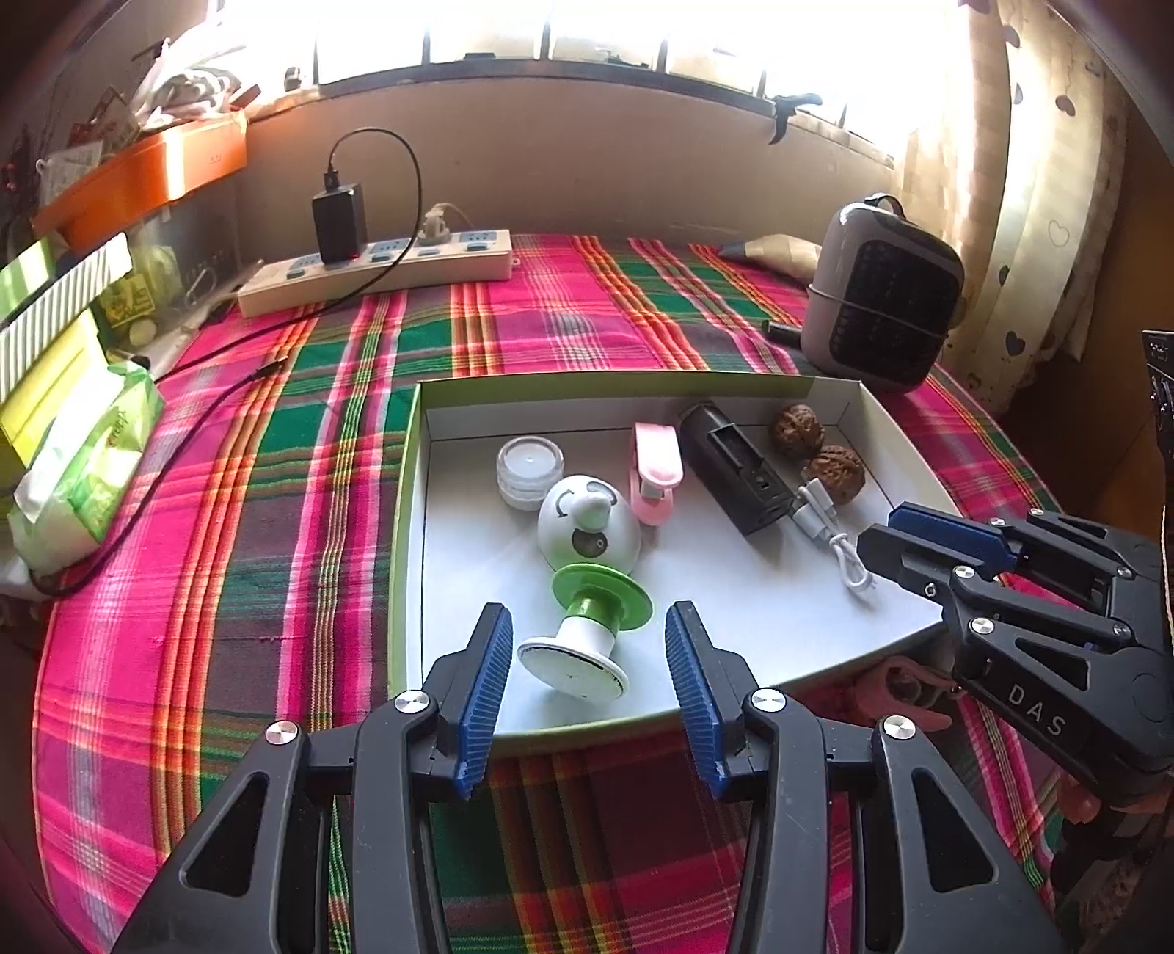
- open gripper how much for the pink hook-shaped clip at (658, 468)?
- 2.1 centimetres
- Which one is deeper in the image, the pink hook-shaped clip at (658, 468) or the power strip at (470, 256)?
- the power strip
